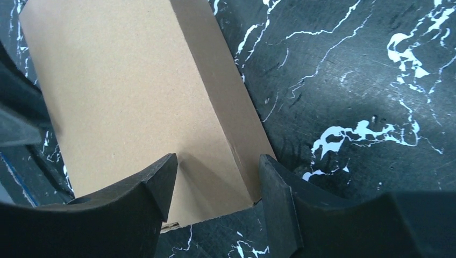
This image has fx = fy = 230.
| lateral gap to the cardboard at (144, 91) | 5.0 centimeters to the left |
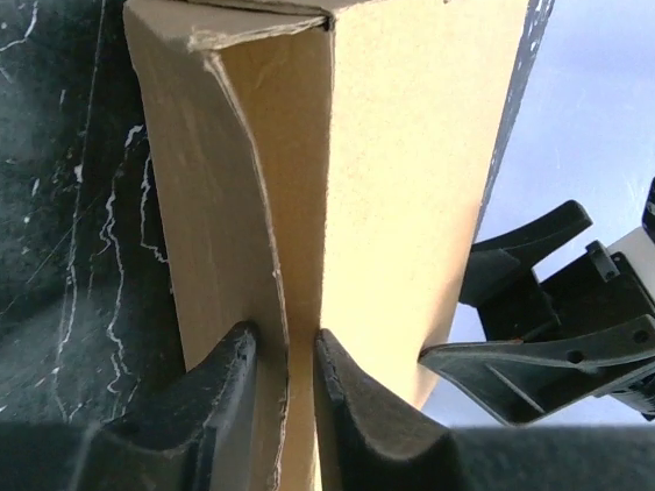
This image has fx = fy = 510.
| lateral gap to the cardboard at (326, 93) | 1.0 centimeters to the right |
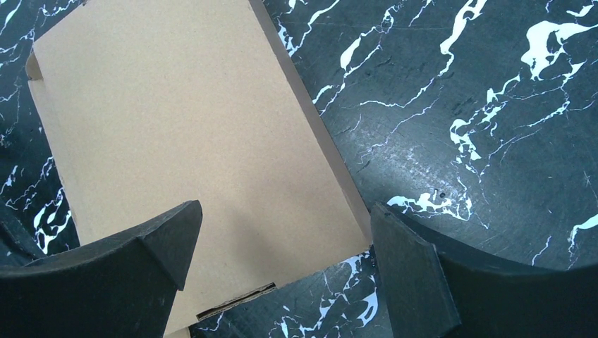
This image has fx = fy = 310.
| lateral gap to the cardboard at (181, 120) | 7.1 centimeters to the left |
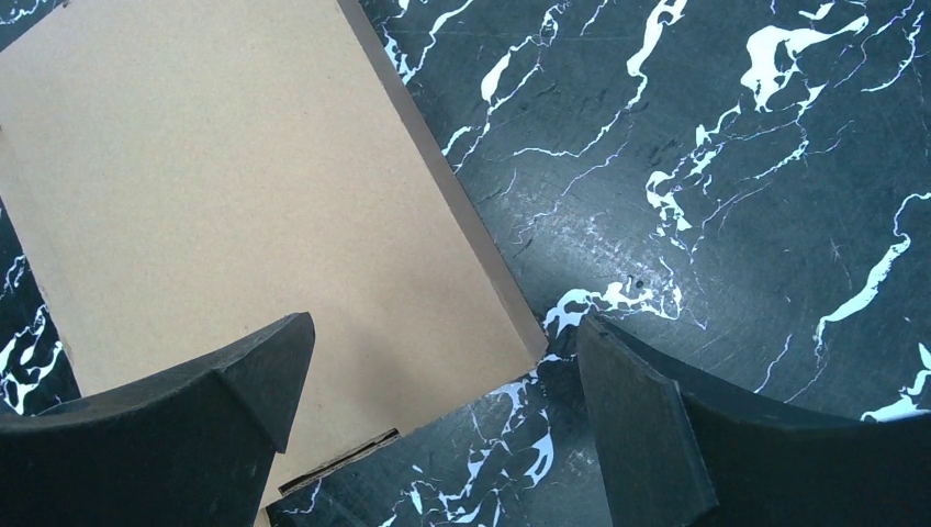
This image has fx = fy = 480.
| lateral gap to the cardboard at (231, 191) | 9.4 centimeters to the left |
